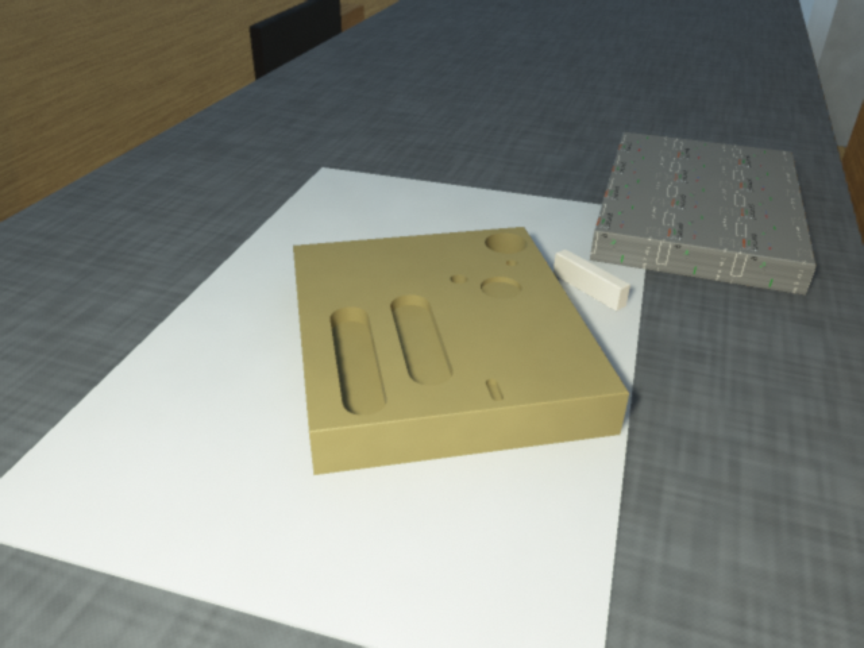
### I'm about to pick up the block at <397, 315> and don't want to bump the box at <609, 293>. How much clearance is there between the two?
1.7cm

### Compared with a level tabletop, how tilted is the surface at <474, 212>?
0°

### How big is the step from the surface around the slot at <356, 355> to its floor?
1.0cm

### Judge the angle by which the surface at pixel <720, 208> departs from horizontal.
0°

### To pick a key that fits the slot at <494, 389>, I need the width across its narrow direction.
0.6cm

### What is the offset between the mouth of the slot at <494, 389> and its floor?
0.4cm

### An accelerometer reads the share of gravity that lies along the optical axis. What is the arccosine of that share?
55°

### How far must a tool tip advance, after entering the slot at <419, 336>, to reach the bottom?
0.7cm

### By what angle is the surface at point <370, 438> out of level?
90°

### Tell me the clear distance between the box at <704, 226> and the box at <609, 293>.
2.6cm

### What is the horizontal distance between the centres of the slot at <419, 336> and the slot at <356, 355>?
3.8cm

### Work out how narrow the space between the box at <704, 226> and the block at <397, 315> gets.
5.0cm

